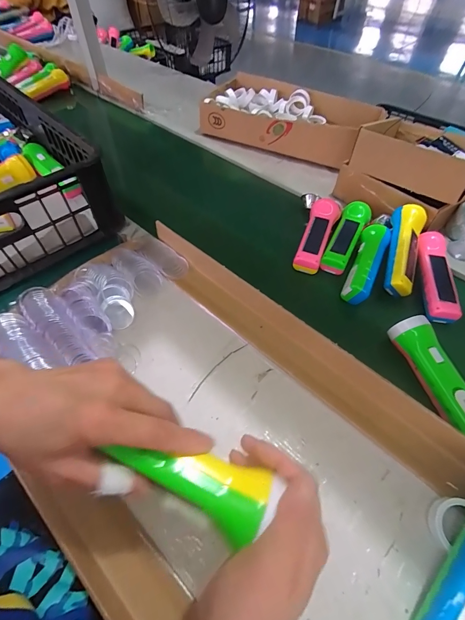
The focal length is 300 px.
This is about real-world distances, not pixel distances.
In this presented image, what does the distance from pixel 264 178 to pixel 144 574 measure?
70.8 cm

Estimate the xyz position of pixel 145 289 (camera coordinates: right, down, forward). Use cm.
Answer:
(-13.6, -3.2, 47.5)

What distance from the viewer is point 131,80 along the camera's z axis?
100.7 cm

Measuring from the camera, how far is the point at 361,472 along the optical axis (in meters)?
0.334

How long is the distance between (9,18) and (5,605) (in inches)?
74.68

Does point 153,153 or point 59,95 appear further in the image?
point 59,95

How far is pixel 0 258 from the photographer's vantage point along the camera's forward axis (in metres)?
0.445

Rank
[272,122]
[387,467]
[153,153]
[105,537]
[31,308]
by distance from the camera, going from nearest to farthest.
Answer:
[105,537]
[387,467]
[31,308]
[272,122]
[153,153]

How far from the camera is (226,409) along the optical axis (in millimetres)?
377

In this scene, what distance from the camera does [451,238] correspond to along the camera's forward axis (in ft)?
1.868

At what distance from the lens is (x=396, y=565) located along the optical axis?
0.291 m

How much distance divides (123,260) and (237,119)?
470mm

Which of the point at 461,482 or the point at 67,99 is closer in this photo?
the point at 461,482

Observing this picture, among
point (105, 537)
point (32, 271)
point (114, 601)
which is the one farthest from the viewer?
point (32, 271)

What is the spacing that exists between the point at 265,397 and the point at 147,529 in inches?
7.31

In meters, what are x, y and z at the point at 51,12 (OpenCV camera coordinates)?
(-0.878, -1.442, 1.476)

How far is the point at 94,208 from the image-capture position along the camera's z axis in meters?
0.515

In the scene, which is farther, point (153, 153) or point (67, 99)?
point (67, 99)

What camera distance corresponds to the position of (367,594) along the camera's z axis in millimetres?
280

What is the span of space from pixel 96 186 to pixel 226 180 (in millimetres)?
338

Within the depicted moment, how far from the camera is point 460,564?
0.265 metres

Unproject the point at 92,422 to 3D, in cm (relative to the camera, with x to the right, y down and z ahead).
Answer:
(-8.1, 6.5, 17.5)

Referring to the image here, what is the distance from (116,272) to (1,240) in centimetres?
15.6
